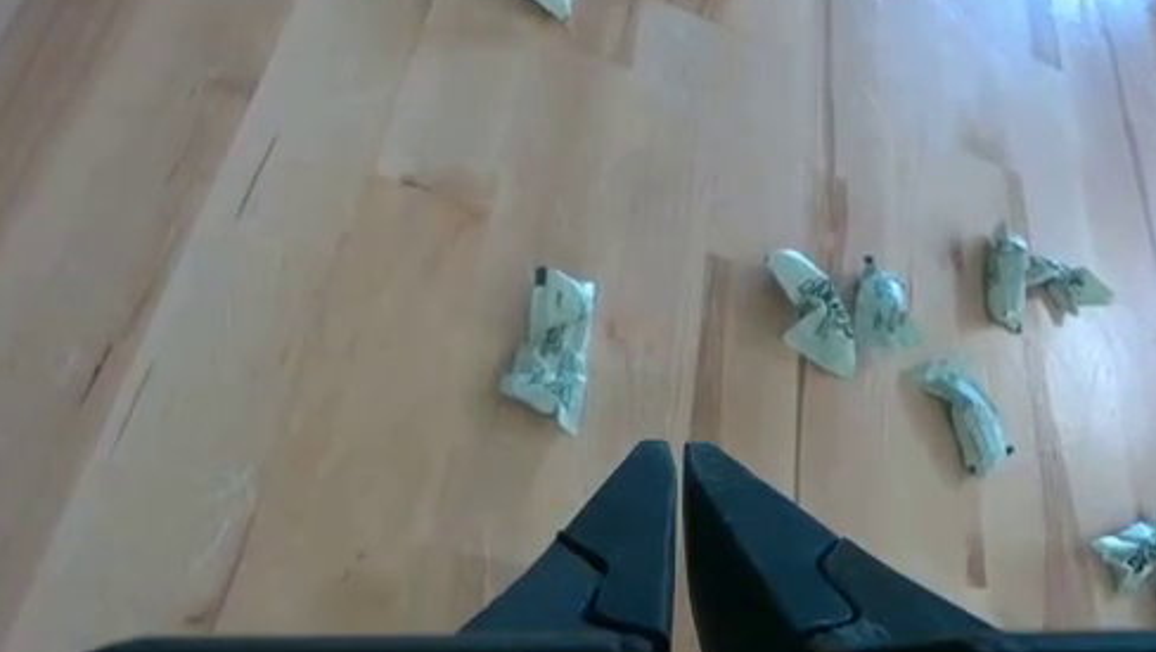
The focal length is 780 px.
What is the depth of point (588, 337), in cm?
27.7
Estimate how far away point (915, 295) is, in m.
0.344
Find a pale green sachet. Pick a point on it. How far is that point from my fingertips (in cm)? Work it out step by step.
Where the fingertips would meet: pixel (695, 484), depth ≈ 10.9 cm
Pale green sachet: pixel (986, 446), depth ≈ 31.1 cm
Ahead = object depth − fingertip depth = 31.1 − 10.9 = 20.2 cm
Right of the fingertips ≈ 13.8 cm
Down from the fingertips ≈ 1.9 cm
Straight-line distance = √(ahead² + right² + down²) = √(20.2² + 13.8² + 1.9²) = 24.5 cm
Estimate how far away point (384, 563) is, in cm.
22.7
